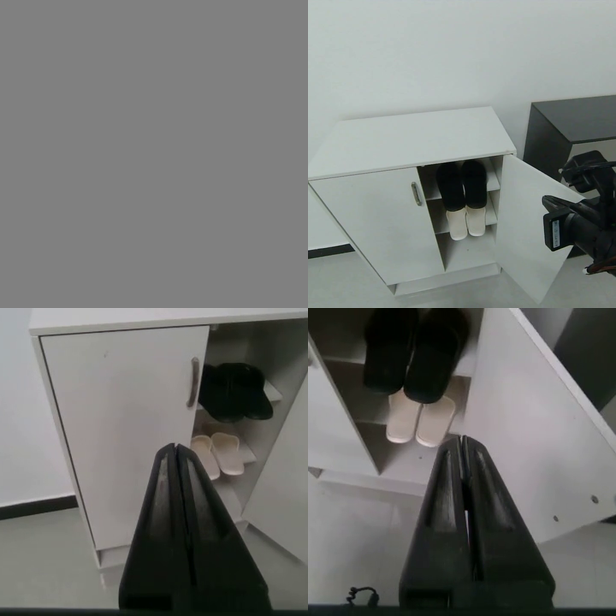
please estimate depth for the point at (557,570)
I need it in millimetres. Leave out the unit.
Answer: 1100
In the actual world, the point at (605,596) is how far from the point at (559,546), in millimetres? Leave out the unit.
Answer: 226
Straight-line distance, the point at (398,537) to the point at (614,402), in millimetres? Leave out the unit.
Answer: 911
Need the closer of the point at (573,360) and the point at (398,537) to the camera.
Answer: point at (573,360)
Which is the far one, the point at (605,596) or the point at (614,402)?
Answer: point at (605,596)
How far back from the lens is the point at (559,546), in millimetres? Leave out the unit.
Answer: 1142
